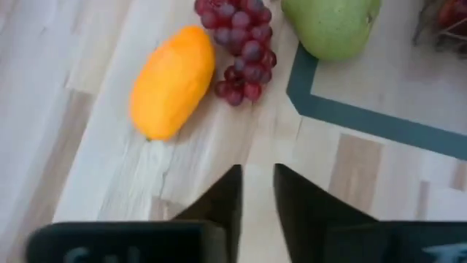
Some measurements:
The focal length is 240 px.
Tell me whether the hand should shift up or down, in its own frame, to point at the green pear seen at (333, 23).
It's up in the gripper's frame.
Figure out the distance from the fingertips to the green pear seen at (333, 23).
I'd put it at 16.9 cm.
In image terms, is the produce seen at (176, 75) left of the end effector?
yes
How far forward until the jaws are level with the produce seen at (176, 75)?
11.8 cm forward.
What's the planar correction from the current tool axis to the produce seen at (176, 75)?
Shift 6.3 cm left and 3.3 cm up.
